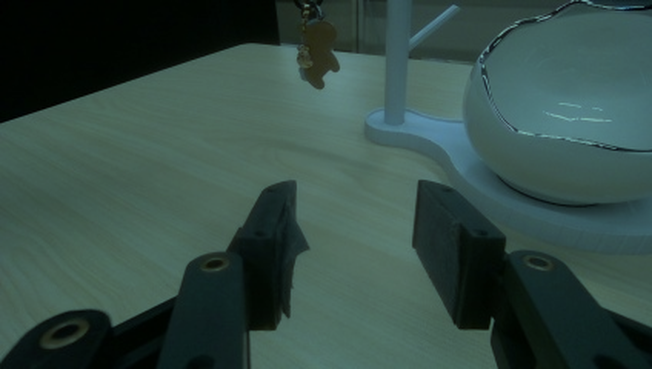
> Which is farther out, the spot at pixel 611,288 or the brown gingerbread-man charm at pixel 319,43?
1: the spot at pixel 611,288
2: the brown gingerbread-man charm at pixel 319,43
2
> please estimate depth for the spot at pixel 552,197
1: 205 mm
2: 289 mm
1
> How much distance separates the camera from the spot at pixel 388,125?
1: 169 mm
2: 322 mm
2
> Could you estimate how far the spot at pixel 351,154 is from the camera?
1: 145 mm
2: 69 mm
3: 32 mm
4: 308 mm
4
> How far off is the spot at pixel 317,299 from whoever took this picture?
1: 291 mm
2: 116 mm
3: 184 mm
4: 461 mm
3
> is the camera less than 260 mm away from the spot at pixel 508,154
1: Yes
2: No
1
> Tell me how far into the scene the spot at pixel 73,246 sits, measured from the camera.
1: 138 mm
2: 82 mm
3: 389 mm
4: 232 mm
4
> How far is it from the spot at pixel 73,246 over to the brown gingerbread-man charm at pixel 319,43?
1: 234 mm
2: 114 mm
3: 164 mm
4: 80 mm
1
